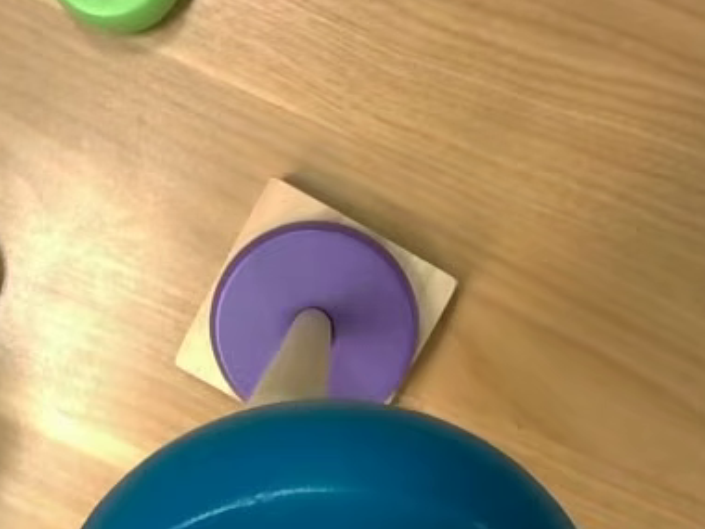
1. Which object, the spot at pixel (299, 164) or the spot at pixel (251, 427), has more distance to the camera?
spot at pixel (299, 164)
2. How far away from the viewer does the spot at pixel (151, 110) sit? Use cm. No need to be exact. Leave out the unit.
30
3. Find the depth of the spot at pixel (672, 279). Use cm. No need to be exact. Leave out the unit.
30
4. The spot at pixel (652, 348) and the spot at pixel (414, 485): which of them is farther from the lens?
spot at pixel (652, 348)
